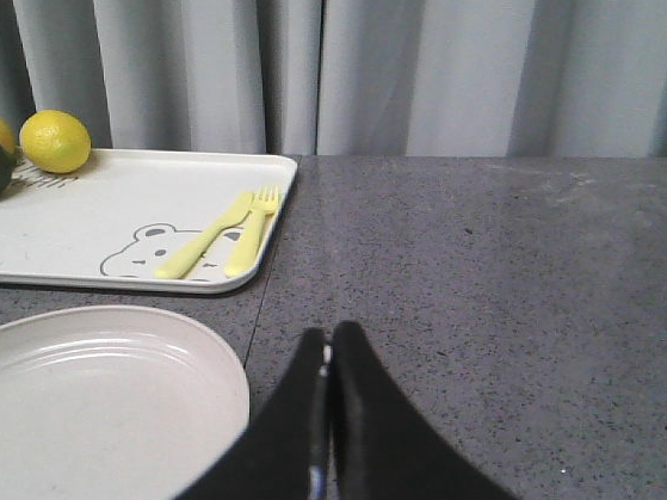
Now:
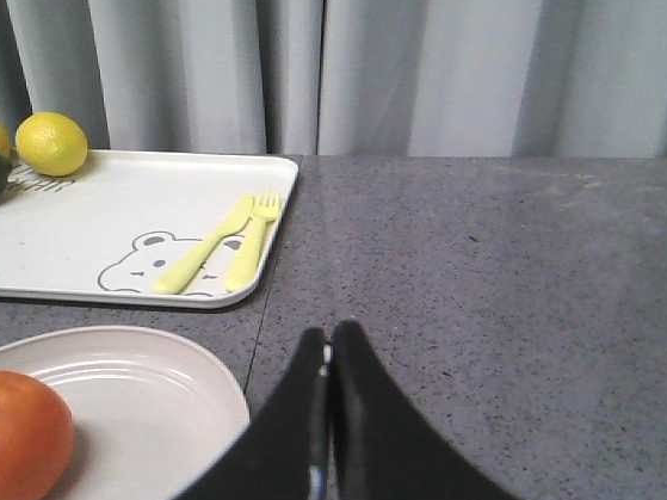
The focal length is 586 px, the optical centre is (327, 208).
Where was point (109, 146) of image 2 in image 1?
[111, 144]
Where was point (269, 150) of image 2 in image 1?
[268, 150]
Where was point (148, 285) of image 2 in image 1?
[149, 272]
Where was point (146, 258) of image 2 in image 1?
[147, 248]
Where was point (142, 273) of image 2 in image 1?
[143, 262]
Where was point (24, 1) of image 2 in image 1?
[30, 2]
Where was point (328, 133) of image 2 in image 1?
[327, 132]
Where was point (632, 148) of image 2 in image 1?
[626, 148]
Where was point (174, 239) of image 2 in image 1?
[175, 230]
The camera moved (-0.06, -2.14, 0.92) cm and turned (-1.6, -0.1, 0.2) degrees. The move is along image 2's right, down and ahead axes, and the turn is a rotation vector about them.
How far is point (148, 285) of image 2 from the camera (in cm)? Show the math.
In image 1: (149, 272)
Lens distortion: small
Corrected for the turn = (149, 272) rotated by (1.6, 0.1, -0.2) degrees = (151, 256)
Parallax in y = 256 - 285 = -29 px
Pixels from centre = 256 - 208 = 48 px
Depth = (focal length * move down - pixels from centre * move ahead) / parallax = (586 * (-2.14) - 48 * 0.92) / (-29) = (-1254.04 - 44.16) / (-29) = -1298.2 / (-29) = 44.8 cm
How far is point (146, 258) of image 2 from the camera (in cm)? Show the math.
In image 1: (147, 248)
Lens distortion: small
Corrected for the turn = (147, 248) rotated by (1.6, 0.1, -0.2) degrees = (149, 232)
Parallax in y = 232 - 258 = -26 px
Pixels from centre = 232 - 208 = 24 px
Depth = (focal length * move down - pixels from centre * move ahead) / parallax = (586 * (-2.14) - 24 * 0.92) / (-26) = (-1254.04 - 22.08) / (-26) = -1276.12 / (-26) = 49.1 cm
